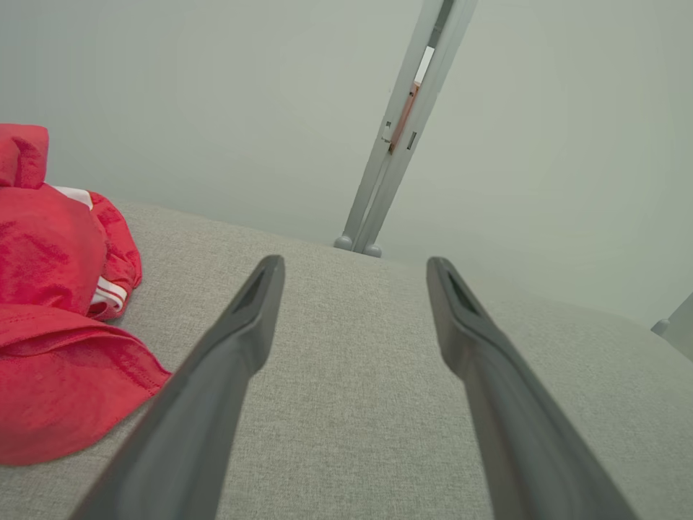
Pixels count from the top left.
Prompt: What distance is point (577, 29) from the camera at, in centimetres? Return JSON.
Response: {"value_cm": 60.1}

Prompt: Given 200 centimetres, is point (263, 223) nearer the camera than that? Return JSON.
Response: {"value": true}

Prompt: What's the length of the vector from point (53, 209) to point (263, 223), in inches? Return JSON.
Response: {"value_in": 21.2}

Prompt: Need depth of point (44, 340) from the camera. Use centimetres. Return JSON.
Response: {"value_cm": 17.7}

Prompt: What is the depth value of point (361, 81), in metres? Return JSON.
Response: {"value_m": 0.627}

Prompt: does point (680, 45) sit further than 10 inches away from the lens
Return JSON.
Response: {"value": true}

